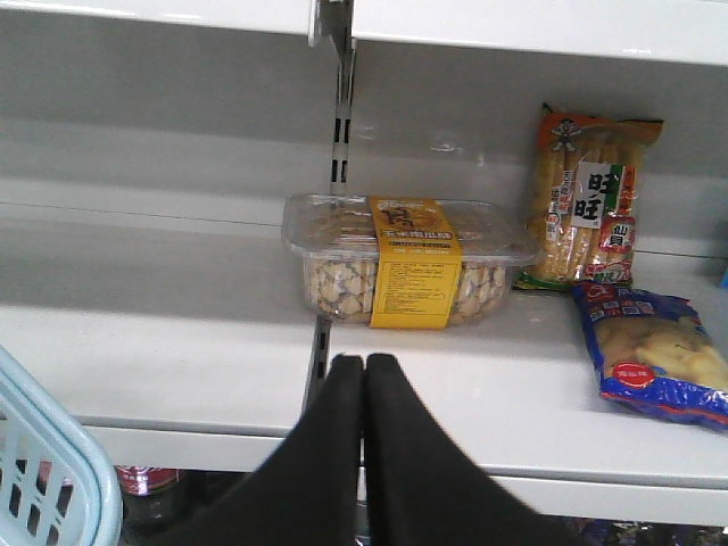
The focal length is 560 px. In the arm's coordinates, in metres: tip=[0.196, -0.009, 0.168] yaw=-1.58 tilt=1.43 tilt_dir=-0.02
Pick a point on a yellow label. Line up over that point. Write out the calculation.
Yellow label: pixel (421, 255)
Going straight down, the gripper lands: below the image
Gap right in the image ~ 0.068 m
Gap up in the image ~ 0.337 m
Image right, in the arm's axes = (cos(yaw), sin(yaw)) = (cos(-1.58), sin(-1.58)) = (-0.009, -1.000)
Image up, in the arm's axes = (-sin(yaw), cos(yaw)) = (1.000, -0.009)
Move = gap right * image right + gap up * image up = 0.068 * (-0.009, -1.000) + 0.337 * (1.000, -0.009) = (0.336, -0.071) m
Goal = tip + move = (0.196, -0.009) + (0.336, -0.071) = (0.532, -0.080) m
Length of the move = sqrt(0.336**2 + (-0.071)**2) = 0.343 m
Lined up already (within 0.02 m)? 0.343 >= 0.02, so no
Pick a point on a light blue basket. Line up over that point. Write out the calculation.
Light blue basket: pixel (49, 452)
Going straight down, the gripper lands: below the image
Gap right in the image ~ -0.141 m
Gap up in the image ~ 0.106 m
Image right, in the arm's axes = (cos(yaw), sin(yaw)) = (cos(-1.58), sin(-1.58)) = (-0.009, -1.000)
Image up, in the arm's axes = (-sin(yaw), cos(yaw)) = (1.000, -0.009)
Move = gap right * image right + gap up * image up = -0.141 * (-0.009, -1.000) + 0.106 * (1.000, -0.009) = (0.107, 0.140) m
Goal = tip + move = (0.196, -0.009) + (0.107, 0.140) = (0.303, 0.131) m
Length of the move = sqrt(0.107**2 + 0.140**2) = 0.176 m
Lined up already (within 0.02 m)? 0.176 >= 0.02, so no
